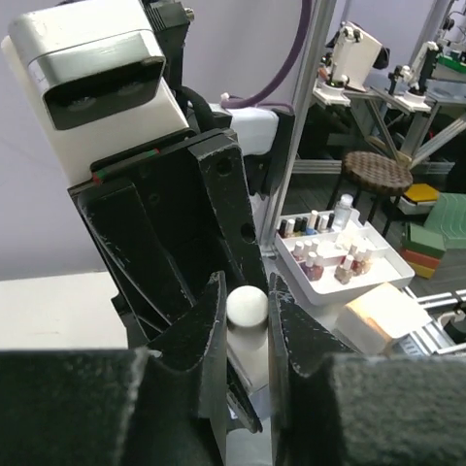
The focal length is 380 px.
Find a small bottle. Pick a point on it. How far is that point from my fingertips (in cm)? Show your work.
Where the fingertips would meet: pixel (249, 283), depth ≈ 14.9 cm
Small bottle: pixel (344, 272), depth ≈ 80.4 cm
Forward = object depth − fingertip depth = 80.4 − 14.9 = 65.5 cm
Right of the fingertips ≈ 19.3 cm
Down from the fingertips ≈ 5.3 cm
Total distance = √(forward² + right² + down²) = √(65.5² + 19.3² + 5.3²) = 68.5 cm
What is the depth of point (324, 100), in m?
1.71
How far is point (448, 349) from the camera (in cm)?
70.5
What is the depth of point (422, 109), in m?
2.00
